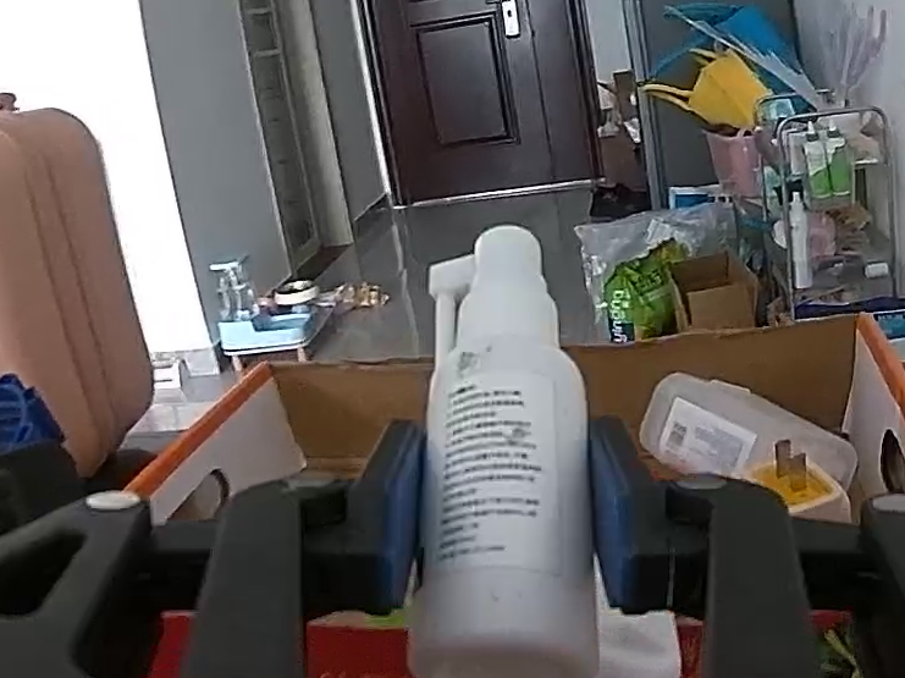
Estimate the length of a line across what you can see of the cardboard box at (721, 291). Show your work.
True size: about 20.2 cm
Edge pixels: (673, 296), (757, 288)
Size in pixels = sqrt((757 - 673)^2 + (296 - 288)^2) = 84 px
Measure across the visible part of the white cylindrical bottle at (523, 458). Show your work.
True size: about 2.2 cm
Edge pixels: (426, 458), (586, 458)
Size in pixels = 586 - 426 = 160 px
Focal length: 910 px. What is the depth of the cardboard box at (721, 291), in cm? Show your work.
Depth = focal length * true size / size in pixels = 910 * 20.2 / 84 = 218.8 cm
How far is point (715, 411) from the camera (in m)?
0.377
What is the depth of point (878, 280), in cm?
188.4
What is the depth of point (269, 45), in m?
3.707
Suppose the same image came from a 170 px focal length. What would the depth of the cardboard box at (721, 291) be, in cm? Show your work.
Depth = focal length * true size / size in pixels = 170 * 20.2 / 84 = 40.9 cm
